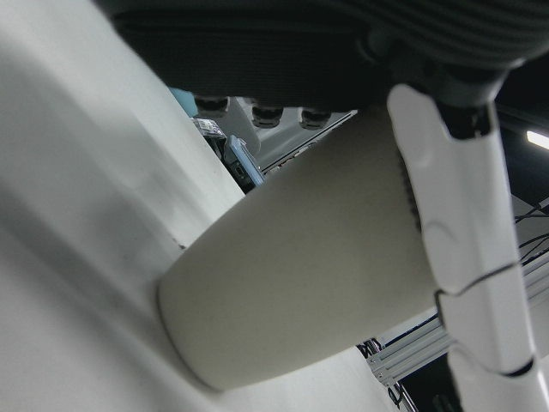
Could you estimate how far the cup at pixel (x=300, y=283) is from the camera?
About 11.4 cm.
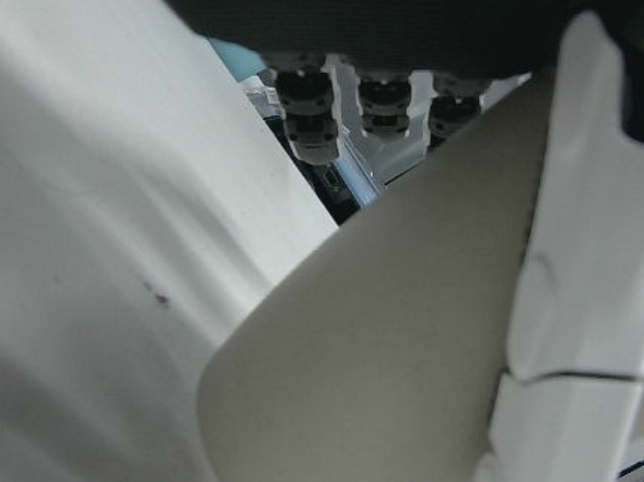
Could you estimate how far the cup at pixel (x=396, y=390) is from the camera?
About 11.3 cm.
